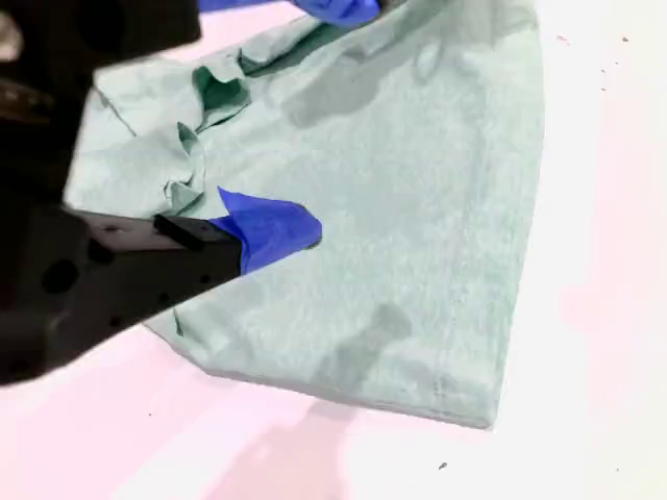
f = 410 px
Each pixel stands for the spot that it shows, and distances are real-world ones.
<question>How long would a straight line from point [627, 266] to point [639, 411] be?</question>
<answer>4.1 cm.</answer>
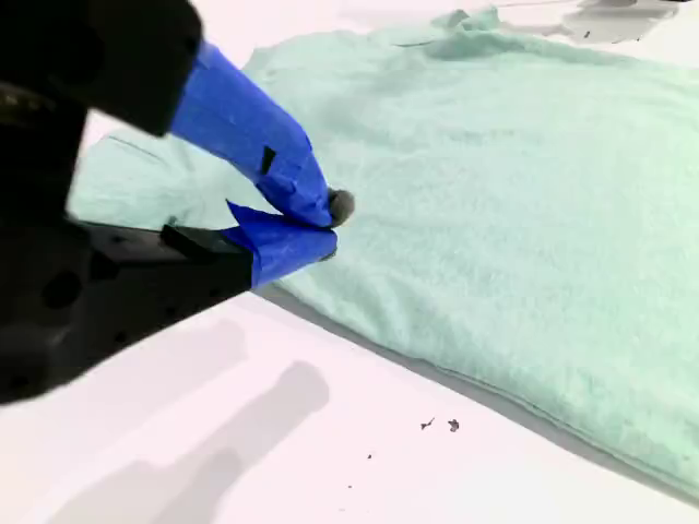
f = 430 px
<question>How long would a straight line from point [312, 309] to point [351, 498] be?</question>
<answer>5.1 cm.</answer>
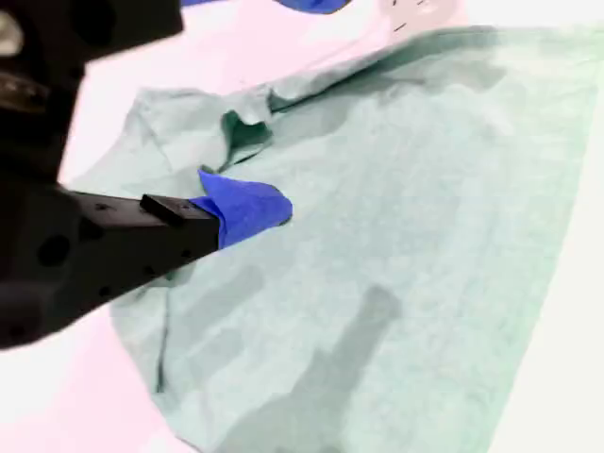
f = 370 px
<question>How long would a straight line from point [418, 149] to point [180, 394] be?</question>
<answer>13.7 cm.</answer>
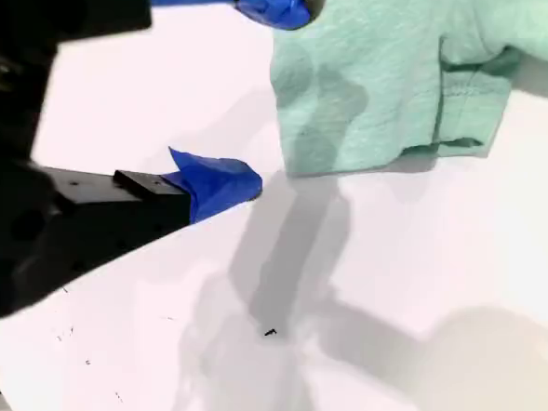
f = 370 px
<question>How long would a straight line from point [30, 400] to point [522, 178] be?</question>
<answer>30.7 cm.</answer>
